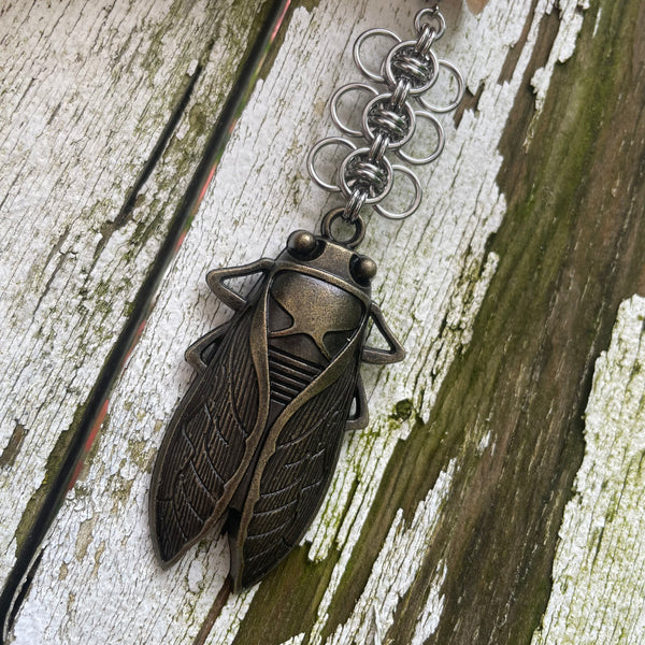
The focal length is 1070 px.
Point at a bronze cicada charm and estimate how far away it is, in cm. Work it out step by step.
Location: (269, 405)
Opposite edges: (169, 563), (337, 244)
Size in pixels = √((337 − 169)² + (563 − 244)²) = 361 px
Real size ≈ 6.2 cm
Distance from the camera = focal length × real size ÷ size in pixels = 1070 × 6.2 ÷ 361 = 18.4 cm
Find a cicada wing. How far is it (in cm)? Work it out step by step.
Location: (206, 445)
Opposite edges: (163, 563), (252, 310)
Size in pixels = √((252 − 163)² + (563 − 310)²) = 268 px
Real size ≈ 4.6 cm
Distance from the camera = focal length × real size ÷ size in pixels = 1070 × 4.6 ÷ 268 = 18.4 cm
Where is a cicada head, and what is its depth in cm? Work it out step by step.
Location: (330, 259)
Opposite edges: (287, 242), (373, 276)
Size in pixels = √((373 − 287)² + (276 − 242)²) = 92 px
Real size ≈ 1.6 cm
Distance from the camera = focal length × real size ÷ size in pixels = 1070 × 1.6 ÷ 92 = 18.6 cm
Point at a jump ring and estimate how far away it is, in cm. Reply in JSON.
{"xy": [391, 139], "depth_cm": 20.1}
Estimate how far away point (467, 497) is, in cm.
20.1
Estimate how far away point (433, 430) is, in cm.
20.2
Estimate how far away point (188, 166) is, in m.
0.197
